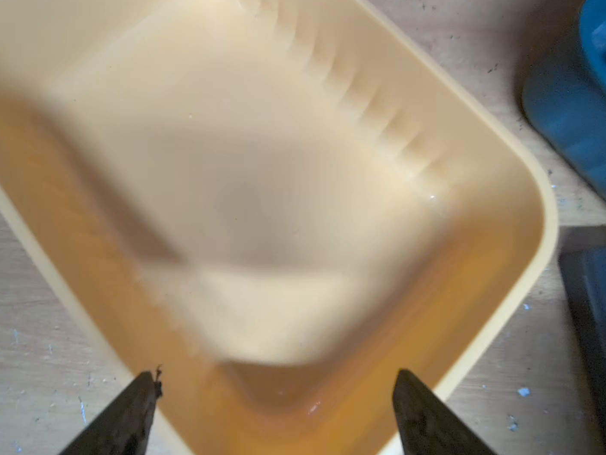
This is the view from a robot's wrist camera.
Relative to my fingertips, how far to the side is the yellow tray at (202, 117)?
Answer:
Approximately 5.4 cm to the left.
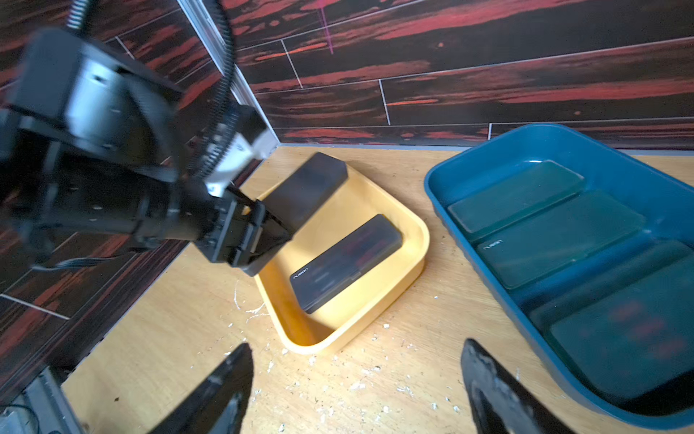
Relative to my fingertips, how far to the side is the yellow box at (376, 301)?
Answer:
Approximately 2.6 cm to the right.
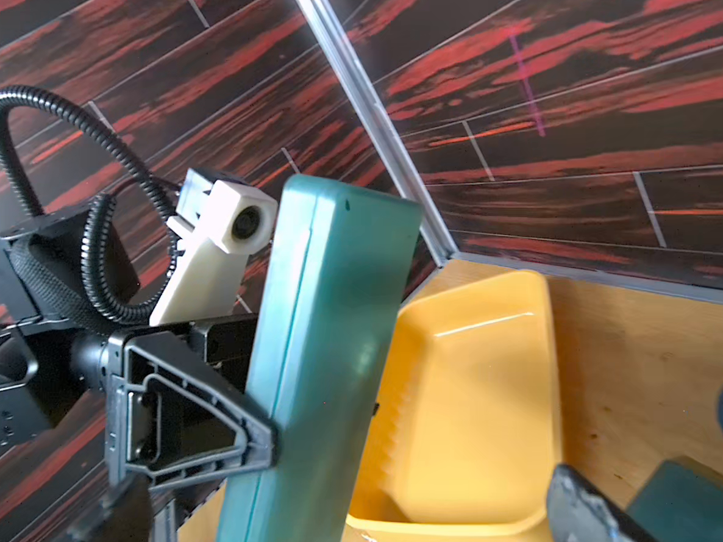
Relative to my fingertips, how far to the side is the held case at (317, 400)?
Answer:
Approximately 1.5 cm to the left.
